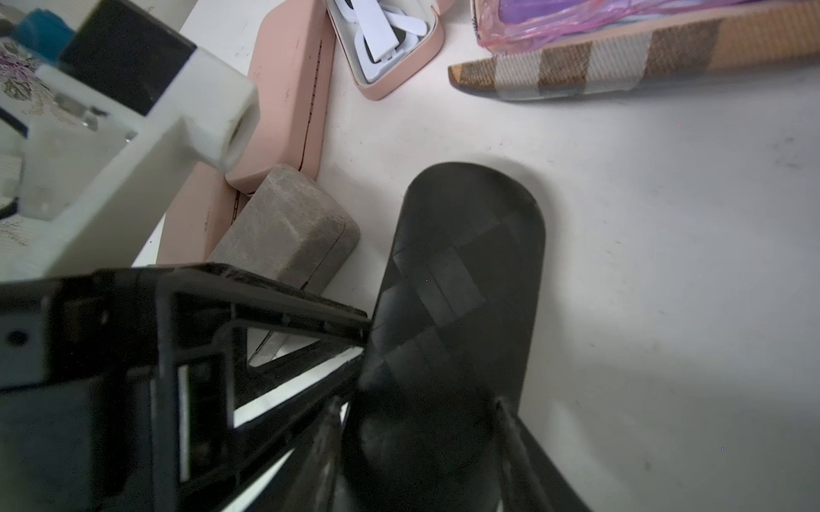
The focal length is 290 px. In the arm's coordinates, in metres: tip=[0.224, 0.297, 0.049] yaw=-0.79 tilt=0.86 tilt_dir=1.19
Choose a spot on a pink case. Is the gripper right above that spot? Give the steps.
Pink case: pixel (408, 68)
Spot straight below the gripper: (410, 418)
Gap right in the image ≈ -0.019 m
Gap up in the image ≈ 0.185 m
Image right, in the arm's axes = (cos(yaw), sin(yaw)) = (cos(-0.79), sin(-0.79)) = (0.704, -0.710)
Image up, in the arm's axes = (-sin(yaw), cos(yaw)) = (0.710, 0.704)
Move = gap right × image right + gap up × image up = -0.019 × (0.704, -0.710) + 0.185 × (0.710, 0.704) = (0.118, 0.144) m
New position = tip + move = (0.224, 0.297) + (0.118, 0.144) = (0.342, 0.441) m
Distance to move = √(0.118² + 0.144²) = 0.186 m
Lined up (within 0.02 m)? 0.186 ≥ 0.02, so no
